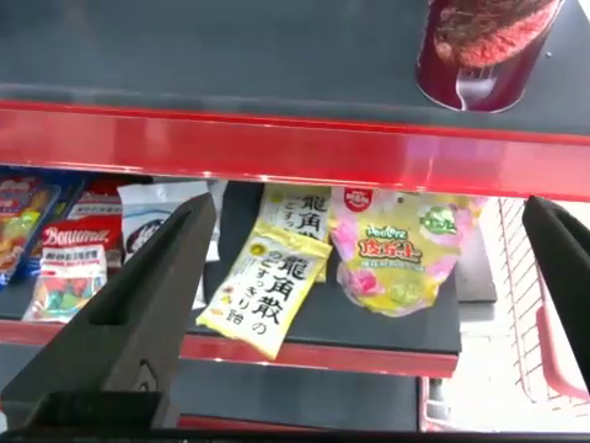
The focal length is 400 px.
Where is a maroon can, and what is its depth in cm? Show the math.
Position in the image: (487, 35)
Endpoints: (419, 55), (538, 55)
Span in the image = 538 - 419 = 119 px
Physical span ≈ 6.2 cm
Depth = focal length * physical span / span in the image = 400 * 6.2 / 119 = 20.8 cm
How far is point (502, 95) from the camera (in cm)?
22.4
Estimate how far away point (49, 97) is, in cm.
24.3
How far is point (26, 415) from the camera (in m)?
0.06
